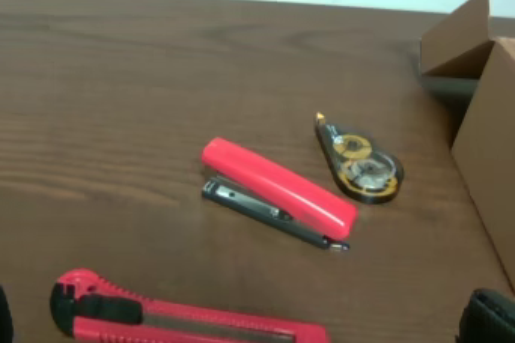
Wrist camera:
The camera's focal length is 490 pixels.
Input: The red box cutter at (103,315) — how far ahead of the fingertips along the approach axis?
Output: Around 11.2 cm
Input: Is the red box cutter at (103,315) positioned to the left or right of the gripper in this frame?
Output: Left
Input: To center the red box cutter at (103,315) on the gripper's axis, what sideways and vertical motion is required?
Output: 6.5 cm left, 11.5 cm down
